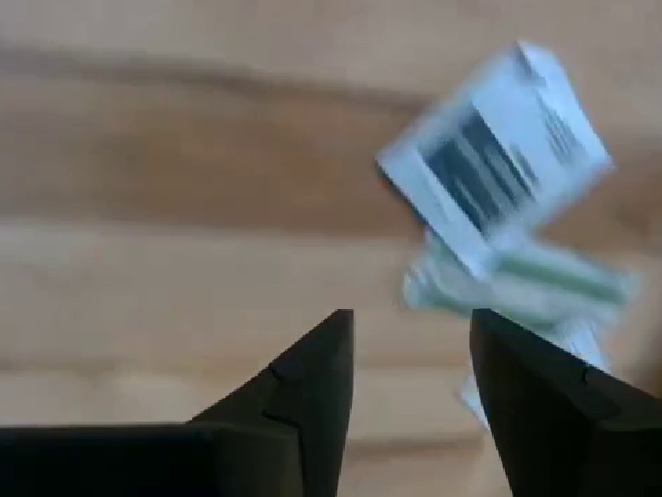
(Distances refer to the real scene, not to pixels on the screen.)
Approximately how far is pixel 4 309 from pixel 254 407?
0.354 feet

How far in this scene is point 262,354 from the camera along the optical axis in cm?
15.2

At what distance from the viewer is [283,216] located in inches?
5.12

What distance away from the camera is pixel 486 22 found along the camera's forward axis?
11.1 centimetres

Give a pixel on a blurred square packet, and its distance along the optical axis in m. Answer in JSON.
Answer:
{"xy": [493, 152], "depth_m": 0.128}

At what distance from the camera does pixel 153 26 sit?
105 mm

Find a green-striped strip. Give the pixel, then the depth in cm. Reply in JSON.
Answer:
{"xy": [520, 282], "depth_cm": 15.1}

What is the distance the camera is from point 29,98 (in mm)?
109

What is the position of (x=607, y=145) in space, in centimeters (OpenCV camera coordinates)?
(8.6, -3.2, 13.1)

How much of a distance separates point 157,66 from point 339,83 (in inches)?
1.70

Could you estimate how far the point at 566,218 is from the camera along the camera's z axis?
0.14m

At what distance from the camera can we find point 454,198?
0.13 metres

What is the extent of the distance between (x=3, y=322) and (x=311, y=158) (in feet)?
0.33

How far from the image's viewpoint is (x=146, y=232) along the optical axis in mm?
128

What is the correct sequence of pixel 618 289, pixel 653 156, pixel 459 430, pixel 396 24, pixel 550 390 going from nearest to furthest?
pixel 550 390, pixel 396 24, pixel 653 156, pixel 618 289, pixel 459 430

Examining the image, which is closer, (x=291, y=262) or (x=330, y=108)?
(x=330, y=108)

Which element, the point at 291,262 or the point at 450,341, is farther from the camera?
the point at 450,341

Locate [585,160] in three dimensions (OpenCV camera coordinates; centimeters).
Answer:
(8.0, -2.7, 13.2)

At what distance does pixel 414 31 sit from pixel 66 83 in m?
0.08
